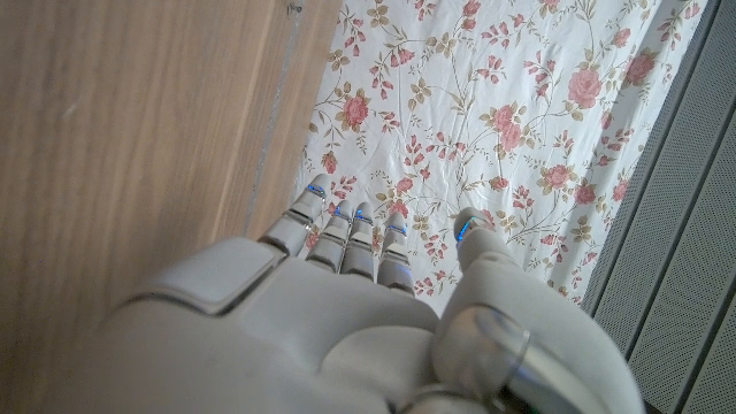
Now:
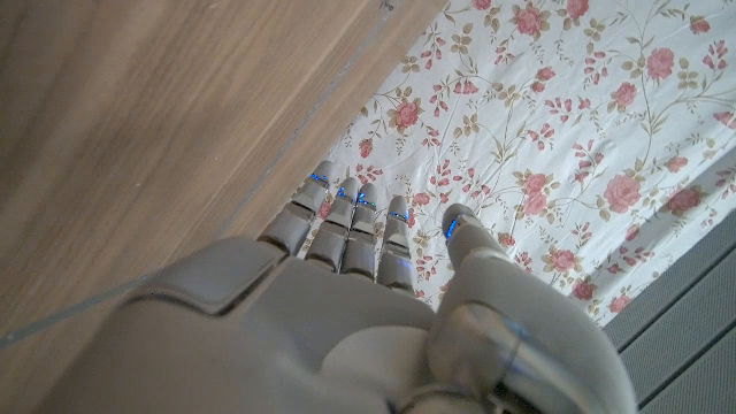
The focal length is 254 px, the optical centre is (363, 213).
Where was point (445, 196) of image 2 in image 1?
[425, 170]
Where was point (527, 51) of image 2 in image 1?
out of view
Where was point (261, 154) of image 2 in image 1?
[227, 231]
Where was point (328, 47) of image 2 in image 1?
[250, 83]
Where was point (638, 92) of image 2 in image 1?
out of view
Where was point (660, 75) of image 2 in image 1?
out of view
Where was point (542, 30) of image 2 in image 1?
out of view
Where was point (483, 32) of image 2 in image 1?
out of view
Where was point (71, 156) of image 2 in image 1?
out of view
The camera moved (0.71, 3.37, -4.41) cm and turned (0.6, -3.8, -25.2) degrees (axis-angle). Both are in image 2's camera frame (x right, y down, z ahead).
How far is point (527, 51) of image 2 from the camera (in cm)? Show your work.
Match in image 1: out of view, so can't triangulate
Depth by eye ~ 57.5 cm
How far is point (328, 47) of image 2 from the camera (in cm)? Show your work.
Match in image 1: (250, 83)
Lens distortion: small, but non-square pixels can throw off triangulation
Depth by eye ~ 30.7 cm
